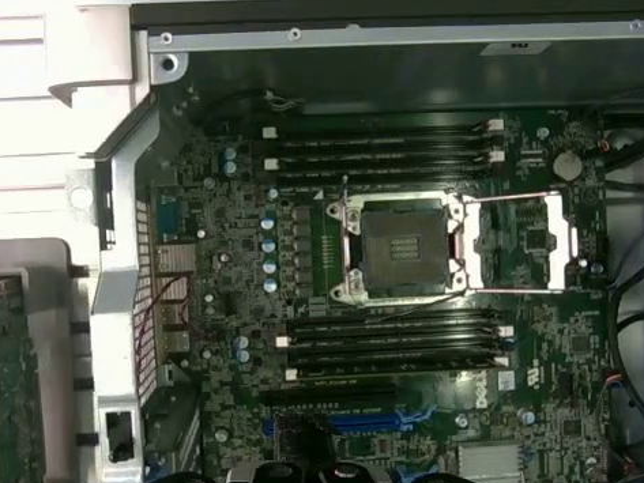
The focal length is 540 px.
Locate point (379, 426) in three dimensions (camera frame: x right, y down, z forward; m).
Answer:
(0.038, 0.125, 0.361)

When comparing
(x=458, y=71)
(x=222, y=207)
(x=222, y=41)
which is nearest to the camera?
(x=222, y=41)

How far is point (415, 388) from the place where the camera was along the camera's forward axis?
1.207ft

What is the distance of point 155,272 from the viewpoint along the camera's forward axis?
32.0 cm

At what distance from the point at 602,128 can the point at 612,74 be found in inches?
3.13

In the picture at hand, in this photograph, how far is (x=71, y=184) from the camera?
0.707ft

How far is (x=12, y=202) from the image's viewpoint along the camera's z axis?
35.9 centimetres

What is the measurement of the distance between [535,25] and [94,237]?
0.650 ft

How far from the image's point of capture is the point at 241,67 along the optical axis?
240 mm

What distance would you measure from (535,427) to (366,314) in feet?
0.472

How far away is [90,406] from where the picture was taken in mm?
363

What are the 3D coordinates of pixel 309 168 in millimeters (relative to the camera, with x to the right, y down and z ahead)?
(-9, -48, 358)

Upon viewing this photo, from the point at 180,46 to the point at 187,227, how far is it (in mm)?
162

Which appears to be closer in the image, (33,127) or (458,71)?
(458,71)

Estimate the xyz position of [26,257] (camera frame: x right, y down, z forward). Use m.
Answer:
(-0.204, 0.011, 0.354)

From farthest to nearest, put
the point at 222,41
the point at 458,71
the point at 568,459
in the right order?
1. the point at 568,459
2. the point at 458,71
3. the point at 222,41

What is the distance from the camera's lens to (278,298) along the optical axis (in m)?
0.357

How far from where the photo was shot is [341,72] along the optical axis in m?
0.275

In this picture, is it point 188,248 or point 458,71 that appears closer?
point 458,71

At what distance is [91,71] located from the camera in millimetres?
201

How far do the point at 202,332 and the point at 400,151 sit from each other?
17.9 cm

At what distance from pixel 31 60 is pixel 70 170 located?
0.198 metres

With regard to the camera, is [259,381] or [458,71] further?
[259,381]
